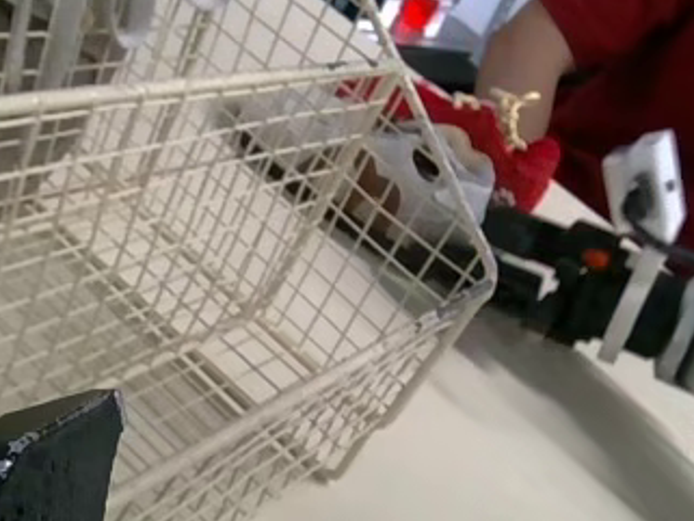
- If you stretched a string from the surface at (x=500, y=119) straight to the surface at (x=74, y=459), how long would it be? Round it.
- 48 cm
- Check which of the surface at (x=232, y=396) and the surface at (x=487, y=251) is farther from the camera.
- the surface at (x=232, y=396)
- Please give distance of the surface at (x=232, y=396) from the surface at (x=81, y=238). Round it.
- 9 cm
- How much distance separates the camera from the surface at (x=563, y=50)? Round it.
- 88 cm
